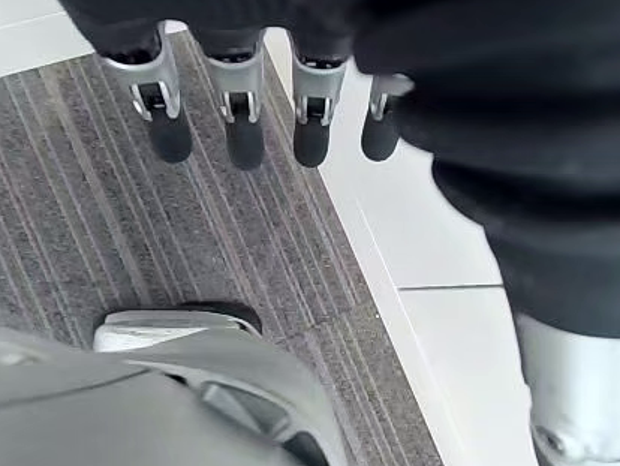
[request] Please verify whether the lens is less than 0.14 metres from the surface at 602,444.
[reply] yes
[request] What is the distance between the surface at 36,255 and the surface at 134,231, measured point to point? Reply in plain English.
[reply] 0.101 metres
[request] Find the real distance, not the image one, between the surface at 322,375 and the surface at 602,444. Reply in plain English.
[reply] Around 0.569 metres, point to point.
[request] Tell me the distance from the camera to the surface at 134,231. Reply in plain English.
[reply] Depth: 0.563 metres.
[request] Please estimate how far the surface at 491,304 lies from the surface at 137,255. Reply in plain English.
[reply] I get 0.404 metres.
